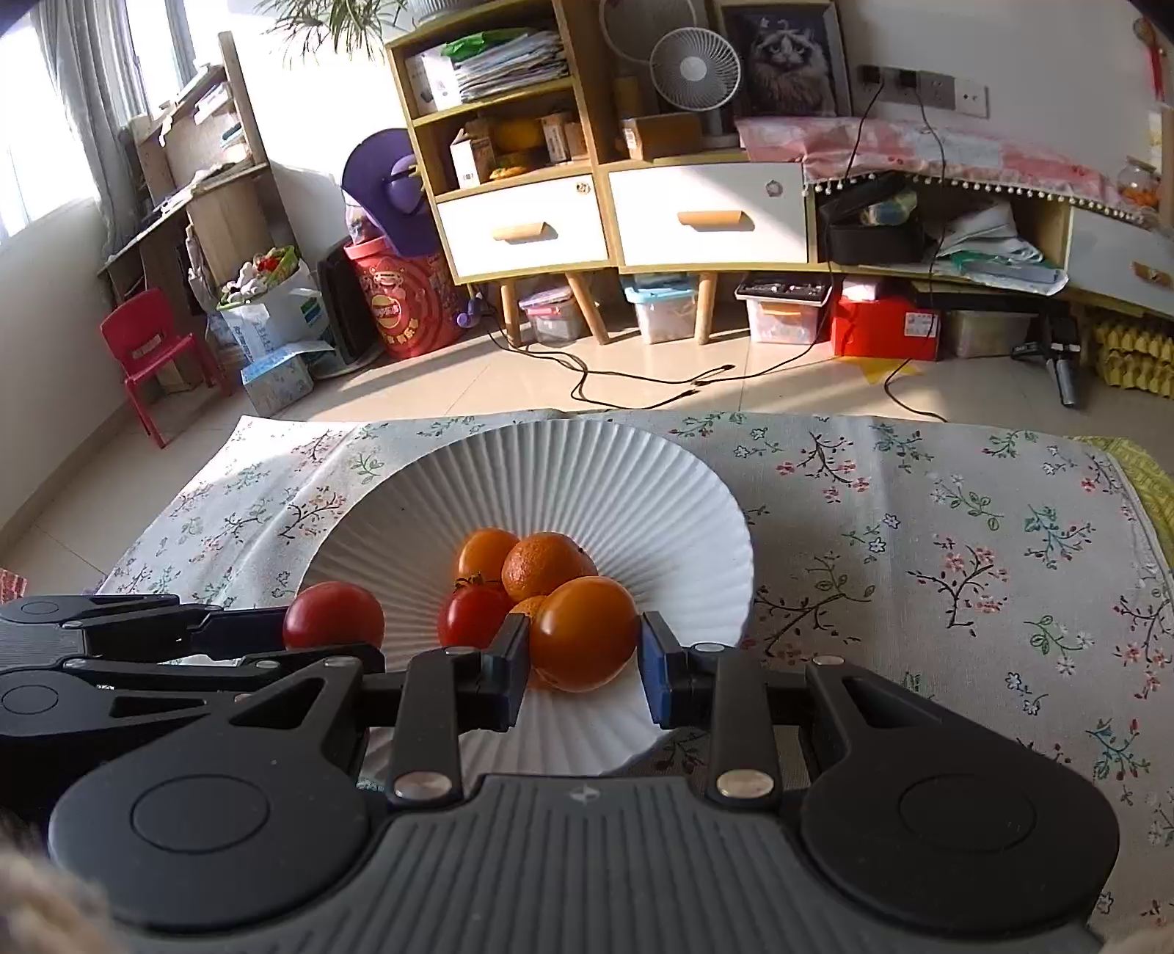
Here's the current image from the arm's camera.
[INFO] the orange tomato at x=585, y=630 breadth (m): 0.03
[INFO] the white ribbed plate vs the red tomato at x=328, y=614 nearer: red tomato
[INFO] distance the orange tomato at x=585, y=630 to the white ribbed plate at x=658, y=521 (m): 0.12
